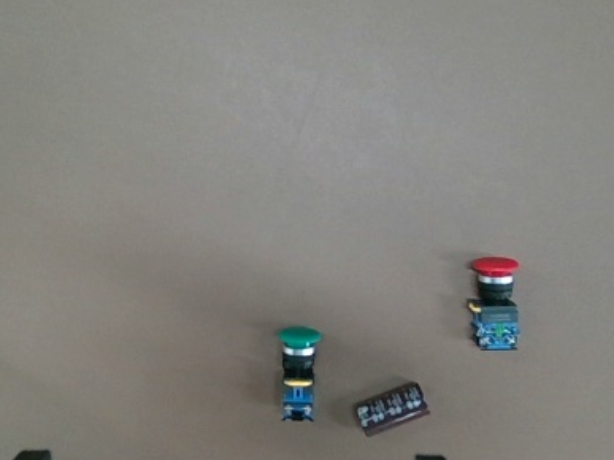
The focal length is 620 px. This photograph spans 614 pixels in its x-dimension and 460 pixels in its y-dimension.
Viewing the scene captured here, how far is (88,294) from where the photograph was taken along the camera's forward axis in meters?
0.564

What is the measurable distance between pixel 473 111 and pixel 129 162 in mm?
312

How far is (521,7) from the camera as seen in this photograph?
0.545 meters

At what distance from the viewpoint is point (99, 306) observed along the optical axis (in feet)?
1.855

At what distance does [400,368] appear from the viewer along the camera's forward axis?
569 millimetres

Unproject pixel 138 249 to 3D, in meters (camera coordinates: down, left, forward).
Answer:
(0.018, 0.156, 0.561)

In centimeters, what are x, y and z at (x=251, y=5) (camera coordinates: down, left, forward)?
(-19.8, 5.0, 54.5)

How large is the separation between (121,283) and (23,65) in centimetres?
21.7

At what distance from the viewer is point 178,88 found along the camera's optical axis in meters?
0.550

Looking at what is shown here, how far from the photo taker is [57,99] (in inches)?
21.69

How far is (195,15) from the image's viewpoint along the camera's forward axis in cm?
54.5

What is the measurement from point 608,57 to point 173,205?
15.95 inches

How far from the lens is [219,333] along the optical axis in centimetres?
56.7

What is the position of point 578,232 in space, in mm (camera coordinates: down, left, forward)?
(2, -243, 560)

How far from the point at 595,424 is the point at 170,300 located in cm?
41.1

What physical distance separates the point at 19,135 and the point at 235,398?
31.5 centimetres

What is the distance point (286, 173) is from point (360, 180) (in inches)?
2.65

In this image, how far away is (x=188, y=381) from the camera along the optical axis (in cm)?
57.0
